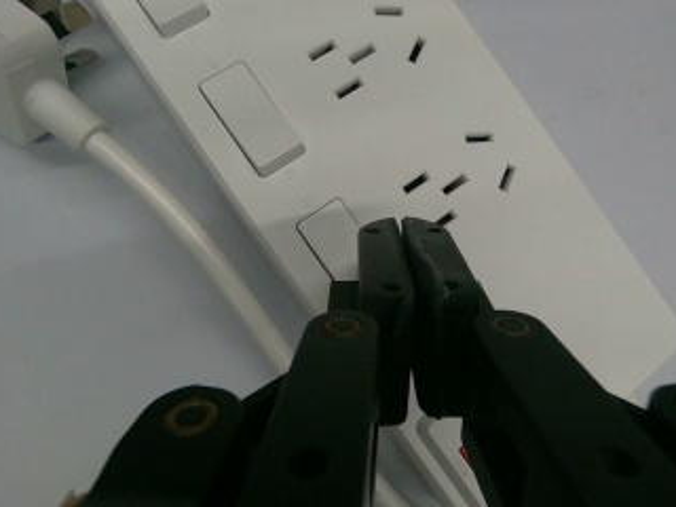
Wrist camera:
What's the camera's distance to the power strip at pixel x=554, y=243? Answer in mm. Leave out the unit.
Answer: 123
Camera distance of the spot at pixel x=613, y=239? Answer in mm. Leave out the unit.
Answer: 124
From the camera, how far is the spot at pixel x=670, y=336? Answer in mm. Leave out the unit.
Answer: 121
i need the depth for the spot at pixel x=387, y=83
Answer in mm. Leave out the unit.
Answer: 125
How much distance separates the camera from the spot at pixel x=524, y=30? Answer in mm. Leave out the unit.
Answer: 158
